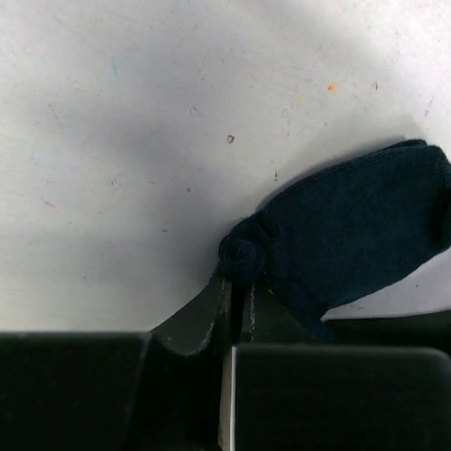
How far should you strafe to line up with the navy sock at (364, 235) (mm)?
right by 55 millimeters

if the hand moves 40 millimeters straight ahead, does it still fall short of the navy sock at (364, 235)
no

